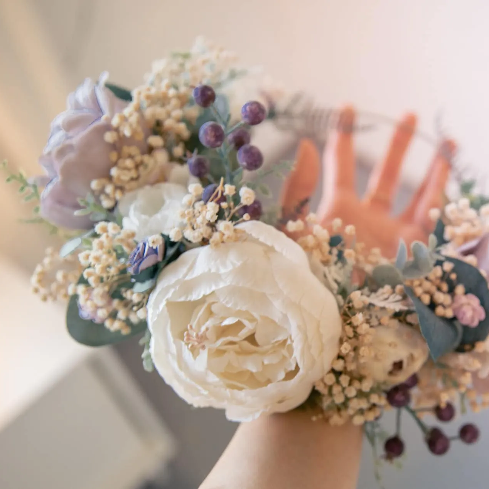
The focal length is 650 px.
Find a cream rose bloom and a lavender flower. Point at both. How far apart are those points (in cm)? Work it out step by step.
Cream rose bloom: pixel (243, 325), depth ≈ 25.0 cm
Lavender flower: pixel (76, 152), depth ≈ 26.8 cm
Gap across the image ≈ 9.9 cm
Depth gap = 26.8 - 25.0 = 1.8 cm
Distance = sqrt(gap across the image^2 + depth gap^2) = sqrt(9.9^2 + 1.8^2) = 10.1 cm
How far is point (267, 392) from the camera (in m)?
0.25
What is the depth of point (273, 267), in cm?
23.5
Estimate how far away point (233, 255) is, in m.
0.23
